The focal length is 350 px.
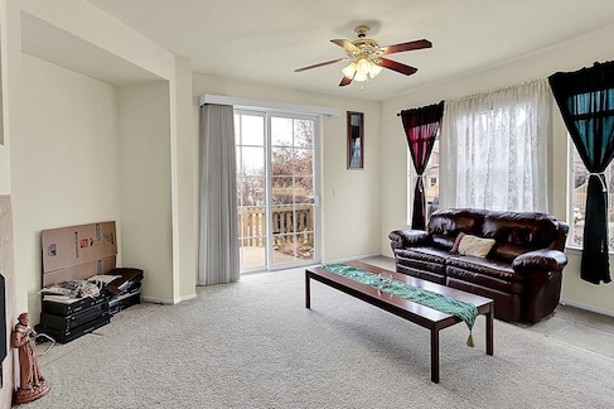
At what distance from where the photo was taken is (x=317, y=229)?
536 centimetres

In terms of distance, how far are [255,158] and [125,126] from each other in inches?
65.3

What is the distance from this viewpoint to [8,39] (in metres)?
1.94

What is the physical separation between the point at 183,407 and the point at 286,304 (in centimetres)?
172

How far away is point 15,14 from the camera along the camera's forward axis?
2.00 metres

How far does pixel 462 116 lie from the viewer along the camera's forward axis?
4617mm

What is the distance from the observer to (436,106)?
4877 mm

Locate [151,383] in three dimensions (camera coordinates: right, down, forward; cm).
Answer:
(-100, 114, 222)

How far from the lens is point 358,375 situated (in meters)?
2.36

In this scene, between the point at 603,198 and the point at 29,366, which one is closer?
the point at 29,366

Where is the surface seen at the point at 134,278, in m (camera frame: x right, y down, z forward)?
(-1.79, 0.76, 3.52)

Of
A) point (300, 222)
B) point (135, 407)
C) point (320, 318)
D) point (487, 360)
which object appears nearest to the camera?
point (135, 407)

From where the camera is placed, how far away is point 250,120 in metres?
4.65

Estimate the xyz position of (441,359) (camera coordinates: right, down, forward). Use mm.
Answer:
(952, 1096, 2594)

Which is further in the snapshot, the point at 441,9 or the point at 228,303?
the point at 228,303

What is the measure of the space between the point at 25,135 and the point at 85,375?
6.64 ft

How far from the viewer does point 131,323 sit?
3.11m

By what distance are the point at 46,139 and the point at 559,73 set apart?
496 centimetres

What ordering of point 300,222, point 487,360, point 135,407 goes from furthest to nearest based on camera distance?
point 300,222
point 487,360
point 135,407

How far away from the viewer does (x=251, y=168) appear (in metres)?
4.69

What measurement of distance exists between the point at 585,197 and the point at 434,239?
1546 mm

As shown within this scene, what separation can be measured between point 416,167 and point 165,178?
352 centimetres
